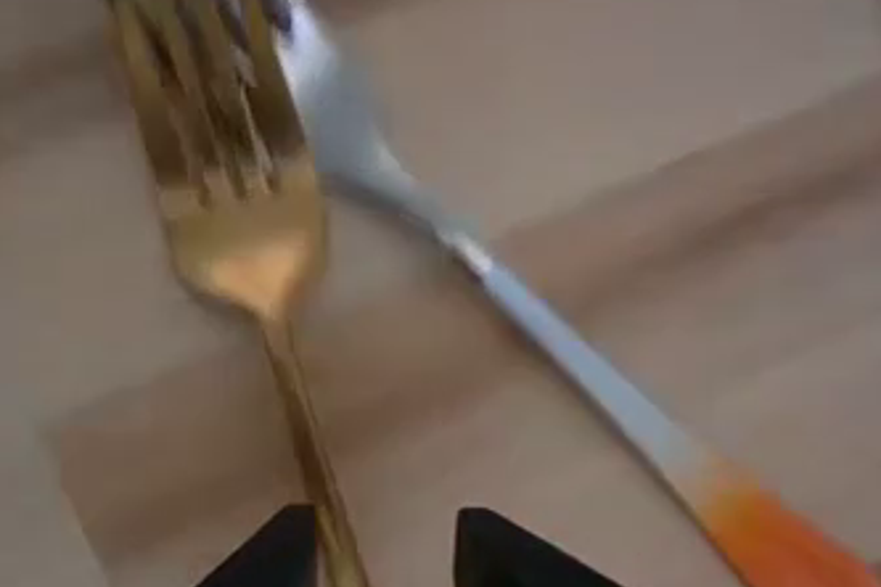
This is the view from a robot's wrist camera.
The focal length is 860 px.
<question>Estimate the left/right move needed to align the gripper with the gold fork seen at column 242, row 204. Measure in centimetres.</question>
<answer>Approximately 2.4 cm to the left.</answer>
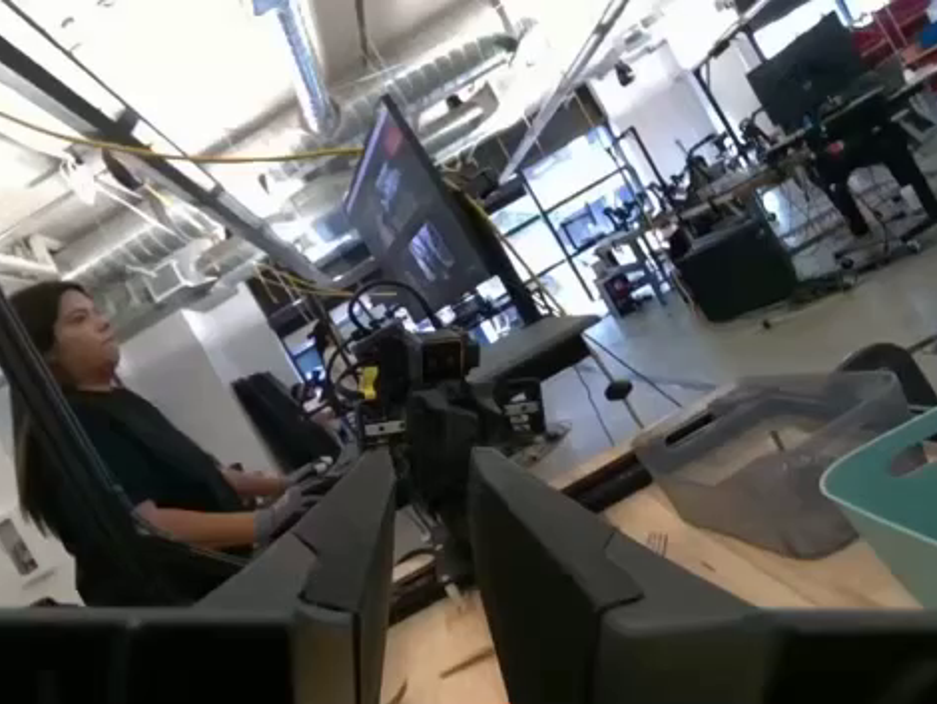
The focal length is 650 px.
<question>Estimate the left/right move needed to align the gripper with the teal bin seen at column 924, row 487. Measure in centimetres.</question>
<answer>Approximately 32.5 cm to the right.</answer>
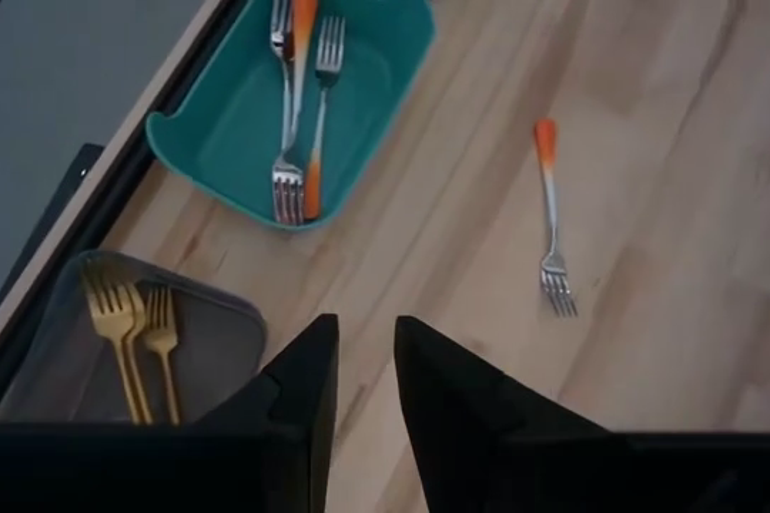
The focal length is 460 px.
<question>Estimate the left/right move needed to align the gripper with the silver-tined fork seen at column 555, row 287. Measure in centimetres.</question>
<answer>Approximately 17.7 cm to the right.</answer>
